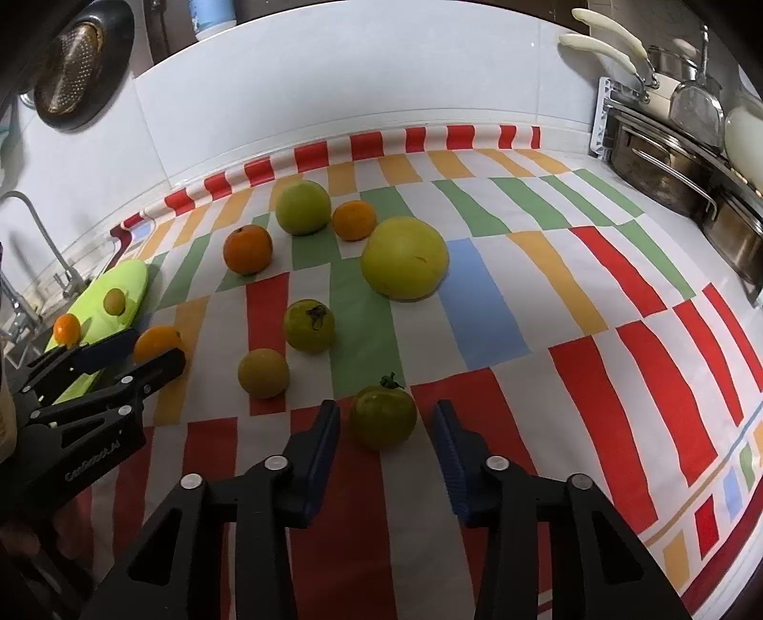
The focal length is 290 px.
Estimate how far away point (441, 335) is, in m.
0.161
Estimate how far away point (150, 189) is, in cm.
30.9
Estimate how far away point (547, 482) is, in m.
0.067
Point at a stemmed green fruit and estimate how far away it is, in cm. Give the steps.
Location: (382, 416)
Edges: (354, 434), (412, 397)
Apparent size = sqrt((412 - 354)^2 + (434 - 397)^2) = 69 px
Real size: about 2.9 cm
Depth = focal length * real size / apparent size = 290 * 2.9 / 69 = 12.2 cm
